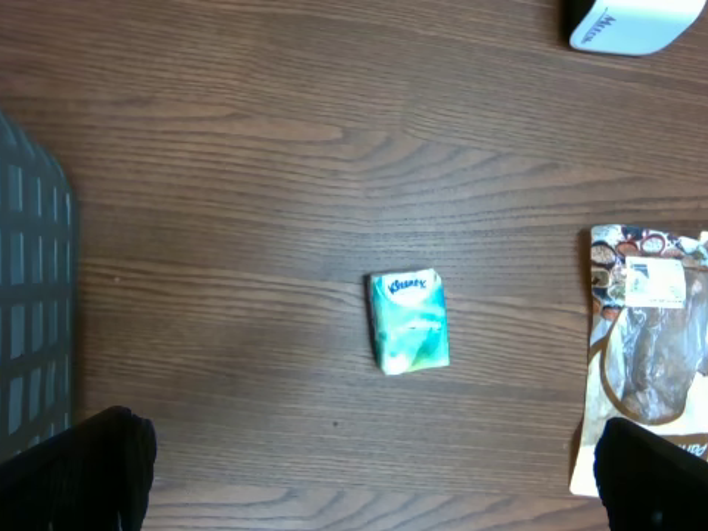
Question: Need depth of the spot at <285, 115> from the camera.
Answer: Roughly 37.8cm.

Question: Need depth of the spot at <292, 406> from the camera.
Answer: Roughly 37.3cm.

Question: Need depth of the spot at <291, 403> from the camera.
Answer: Roughly 37.3cm.

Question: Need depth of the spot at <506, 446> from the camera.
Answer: Roughly 39.1cm.

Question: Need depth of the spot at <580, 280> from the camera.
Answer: Roughly 40.2cm.

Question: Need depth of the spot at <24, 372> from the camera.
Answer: Roughly 24.9cm.

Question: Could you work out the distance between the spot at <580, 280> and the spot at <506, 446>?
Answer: Roughly 15.2cm.

